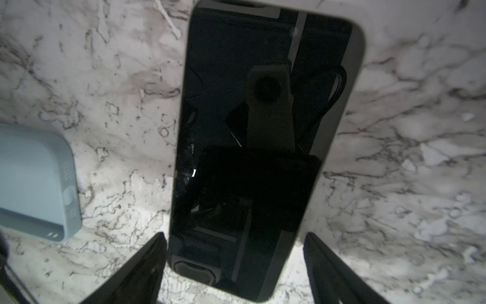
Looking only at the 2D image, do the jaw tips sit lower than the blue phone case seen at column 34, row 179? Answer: yes
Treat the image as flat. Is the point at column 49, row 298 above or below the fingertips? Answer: below
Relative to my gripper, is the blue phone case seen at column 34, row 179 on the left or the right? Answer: left
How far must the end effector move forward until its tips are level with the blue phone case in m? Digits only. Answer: 0.034
